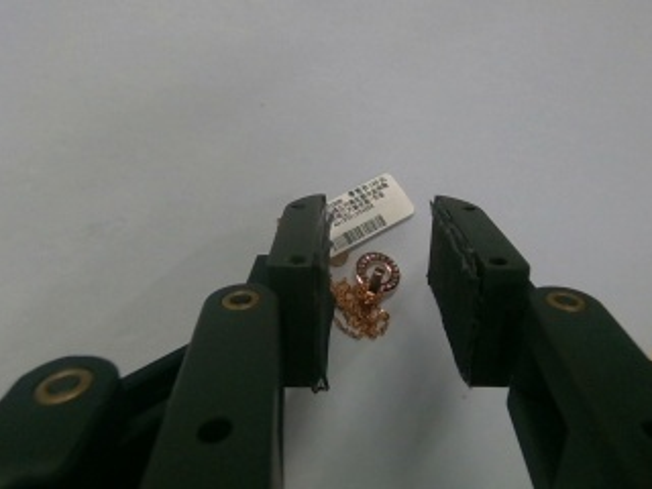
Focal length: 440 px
1. Pixel (263, 194) is it farther from camera than pixel (530, 322)?
Yes
2. Tell me the distance between the camera and pixel (494, 227). (Unit: cm) A rough figure will do.
9 cm
3. Which object lies further away from the lens, pixel (379, 121) or pixel (473, 272)?
Pixel (379, 121)
4. Estimate how far from the lens pixel (172, 164) is. (Unit: cm) A rough figure will do.
13 cm
5. From pixel (379, 121), how far is pixel (530, 322) in cm? A rough figure will do.
9 cm
6. how far pixel (494, 227) from pixel (172, 164)
(Unit: cm) A rough figure will do.
9 cm
